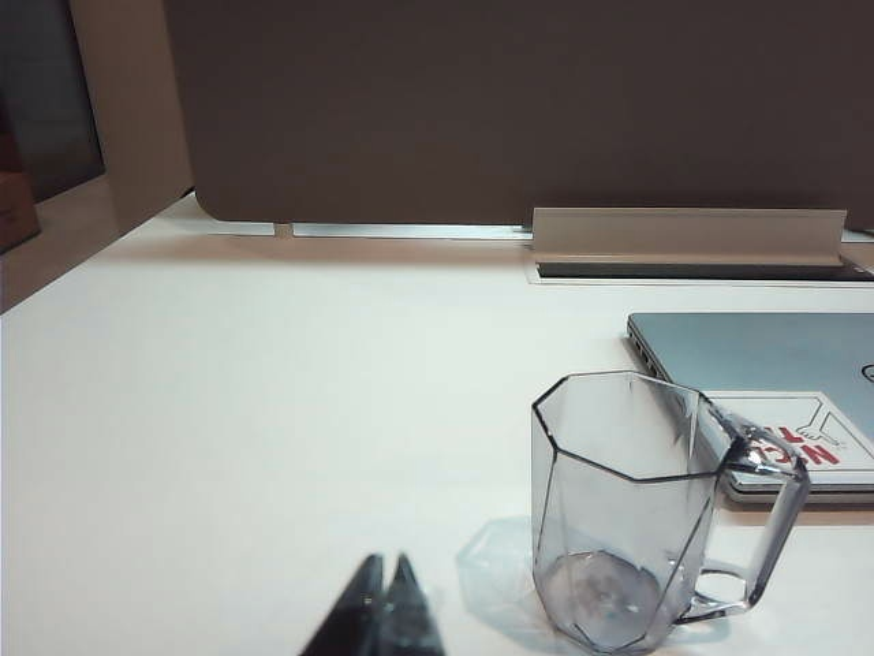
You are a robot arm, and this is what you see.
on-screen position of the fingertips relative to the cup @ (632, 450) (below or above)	Below
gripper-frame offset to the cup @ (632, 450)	Right 95 mm, down 113 mm, forward 166 mm
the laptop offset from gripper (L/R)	Right 256 mm
